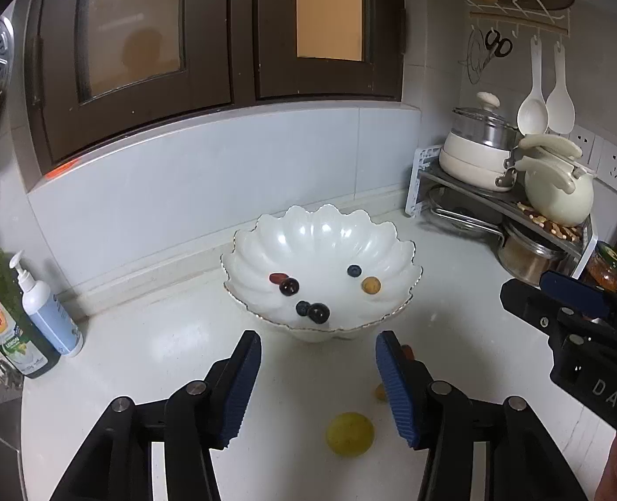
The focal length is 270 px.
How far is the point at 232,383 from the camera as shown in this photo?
0.079m

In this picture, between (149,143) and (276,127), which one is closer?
(149,143)

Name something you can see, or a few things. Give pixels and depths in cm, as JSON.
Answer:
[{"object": "yellow fruit", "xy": [349, 434], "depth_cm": 20.4}, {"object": "scalloped bowl", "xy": [251, 250], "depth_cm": 43.7}]

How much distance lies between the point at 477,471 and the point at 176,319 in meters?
0.456

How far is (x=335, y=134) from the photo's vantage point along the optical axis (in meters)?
0.468

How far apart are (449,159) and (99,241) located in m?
0.649

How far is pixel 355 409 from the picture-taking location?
0.262 metres

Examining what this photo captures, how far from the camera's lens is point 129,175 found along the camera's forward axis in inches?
12.82

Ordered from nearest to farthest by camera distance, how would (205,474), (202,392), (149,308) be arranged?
(205,474)
(202,392)
(149,308)

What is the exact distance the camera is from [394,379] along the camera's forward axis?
8.7 centimetres

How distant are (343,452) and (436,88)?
0.712 m

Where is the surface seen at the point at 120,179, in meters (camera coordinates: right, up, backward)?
(-0.278, 0.109, -0.320)

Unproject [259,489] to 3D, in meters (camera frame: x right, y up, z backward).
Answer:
(-0.052, -0.235, -0.187)

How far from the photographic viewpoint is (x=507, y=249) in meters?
0.431

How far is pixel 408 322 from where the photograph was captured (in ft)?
1.182

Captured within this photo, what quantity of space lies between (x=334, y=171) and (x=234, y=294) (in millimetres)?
312

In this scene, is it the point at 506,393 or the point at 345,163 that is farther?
the point at 345,163

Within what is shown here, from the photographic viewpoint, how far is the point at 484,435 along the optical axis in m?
0.055
